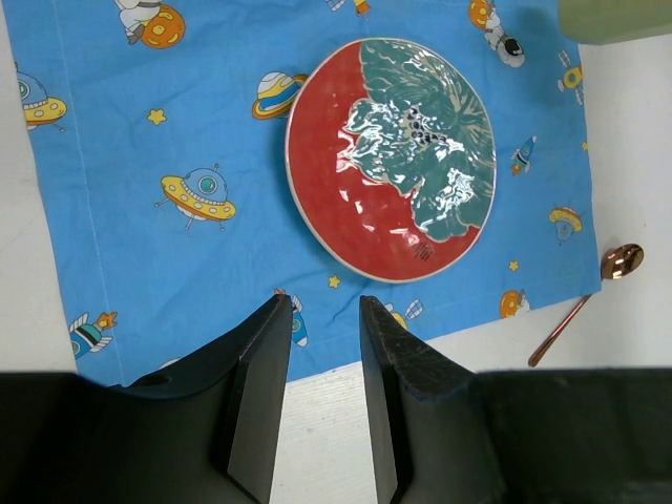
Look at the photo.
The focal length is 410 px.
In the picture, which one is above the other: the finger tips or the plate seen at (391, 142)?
The plate seen at (391, 142).
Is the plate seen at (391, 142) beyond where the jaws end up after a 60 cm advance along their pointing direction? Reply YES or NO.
NO.
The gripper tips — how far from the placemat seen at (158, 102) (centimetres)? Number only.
24.5
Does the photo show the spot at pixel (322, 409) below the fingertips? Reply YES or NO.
YES.
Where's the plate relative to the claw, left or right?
right
